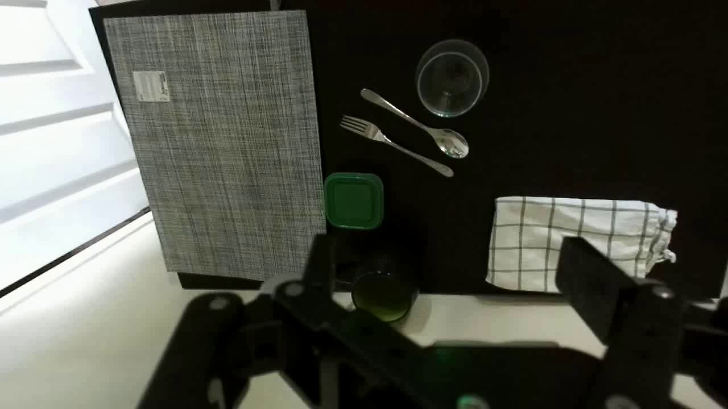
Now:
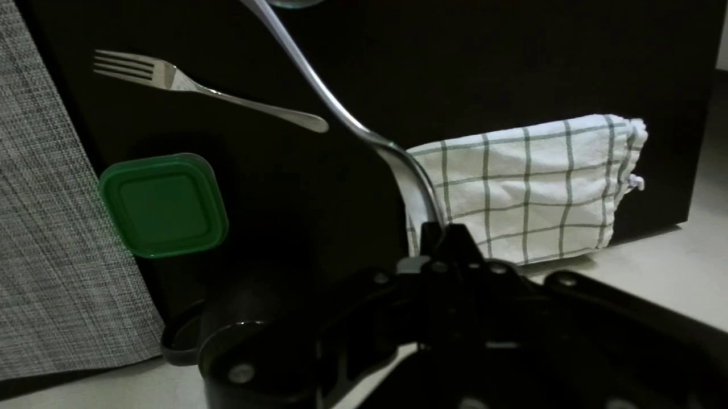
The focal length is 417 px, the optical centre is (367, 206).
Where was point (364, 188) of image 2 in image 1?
[467, 215]
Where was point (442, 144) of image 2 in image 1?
[523, 199]
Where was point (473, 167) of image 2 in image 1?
[542, 217]
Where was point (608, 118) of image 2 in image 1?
[647, 205]
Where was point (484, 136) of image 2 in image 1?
[553, 199]
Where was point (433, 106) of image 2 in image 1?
[522, 174]
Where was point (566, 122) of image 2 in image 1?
[614, 202]
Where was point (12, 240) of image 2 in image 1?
[271, 200]
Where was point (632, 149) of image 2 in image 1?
[663, 230]
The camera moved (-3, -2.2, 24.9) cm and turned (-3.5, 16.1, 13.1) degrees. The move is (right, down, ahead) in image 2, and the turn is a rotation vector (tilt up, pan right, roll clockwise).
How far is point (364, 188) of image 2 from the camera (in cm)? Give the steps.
In image 1: (467, 215)
Lens distortion: small
Without the rotation = (467, 215) rotated by (3.5, -16.1, -13.1) degrees = (346, 181)
Parallax in x = 346 − 364 = -18 px
Pixels from centre = 346 − 367 = -21 px
Depth = (focal length × move right − pixels from centre × move ahead) / parallax = (417 × (-3) − (-21) × 24.9) / (-18) = (-1251 − (-522.9)) / (-18) = -728.1 / (-18) = 40.5 cm
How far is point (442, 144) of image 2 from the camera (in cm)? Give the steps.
In image 1: (523, 199)
Lens distortion: small
Without the rotation = (523, 199) rotated by (3.5, -16.1, -13.1) degrees = (392, 154)
Parallax in x = 392 − 442 = -50 px
Pixels from centre = 392 − 367 = 25 px
Depth = (focal length × move right − pixels from centre × move ahead) / parallax = (417 × (-3) − 25 × 24.9) / (-50) = (-1251 − 622.5) / (-50) = -1873.5 / (-50) = 37.5 cm
